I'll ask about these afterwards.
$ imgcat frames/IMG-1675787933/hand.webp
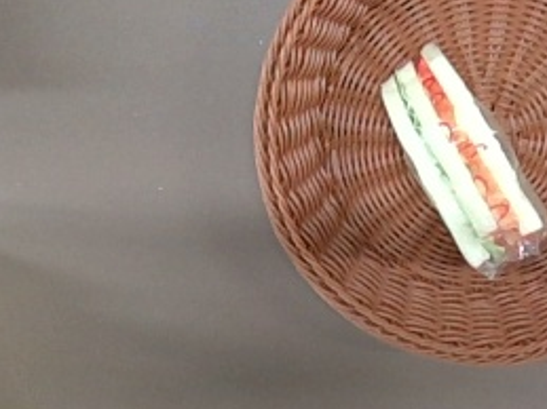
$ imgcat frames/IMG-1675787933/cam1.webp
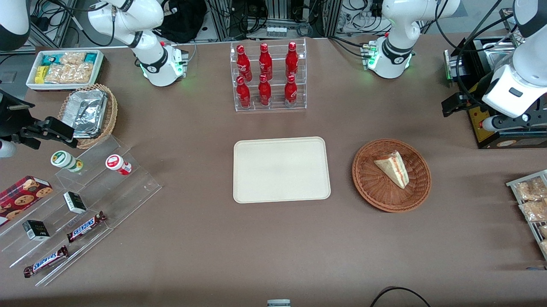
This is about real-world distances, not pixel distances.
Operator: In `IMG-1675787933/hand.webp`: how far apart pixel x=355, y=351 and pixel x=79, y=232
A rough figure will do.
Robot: 219 mm
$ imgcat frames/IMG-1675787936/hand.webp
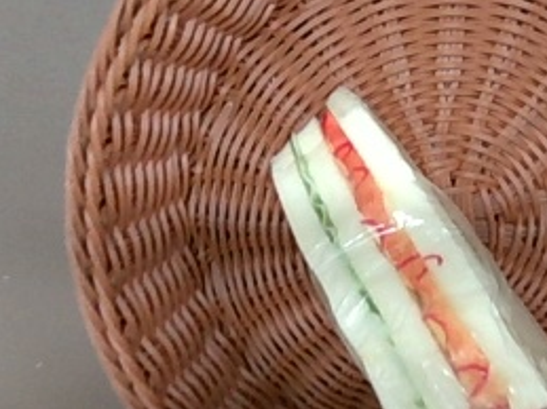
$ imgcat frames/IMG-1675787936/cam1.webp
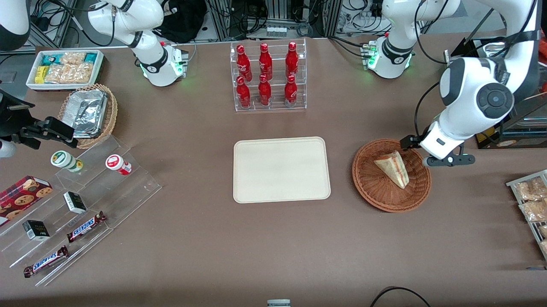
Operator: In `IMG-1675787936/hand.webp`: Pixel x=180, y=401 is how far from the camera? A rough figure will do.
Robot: 340 mm
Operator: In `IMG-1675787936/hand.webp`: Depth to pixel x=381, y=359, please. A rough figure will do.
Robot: 260 mm
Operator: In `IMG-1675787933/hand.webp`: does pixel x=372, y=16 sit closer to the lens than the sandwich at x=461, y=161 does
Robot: no
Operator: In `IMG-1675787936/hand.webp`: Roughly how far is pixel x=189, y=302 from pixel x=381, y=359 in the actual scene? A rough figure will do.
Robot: 121 mm
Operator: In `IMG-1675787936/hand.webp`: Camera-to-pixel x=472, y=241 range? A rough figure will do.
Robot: 273 mm
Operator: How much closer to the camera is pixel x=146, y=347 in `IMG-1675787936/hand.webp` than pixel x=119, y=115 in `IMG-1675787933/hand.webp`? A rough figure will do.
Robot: 261 mm
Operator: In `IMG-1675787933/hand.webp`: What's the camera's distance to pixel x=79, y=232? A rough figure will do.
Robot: 624 mm
